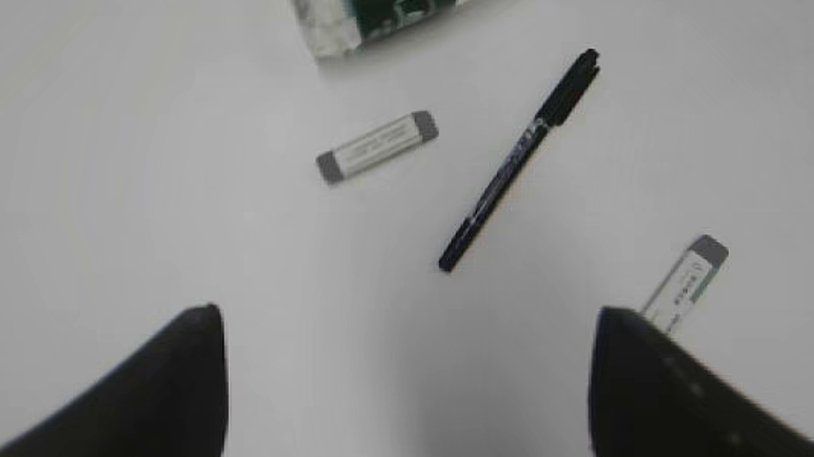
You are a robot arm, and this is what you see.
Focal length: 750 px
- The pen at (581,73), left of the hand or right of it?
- Right
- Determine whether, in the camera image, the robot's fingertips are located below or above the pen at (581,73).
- Below
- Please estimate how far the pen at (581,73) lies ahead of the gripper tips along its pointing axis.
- About 28.8 cm
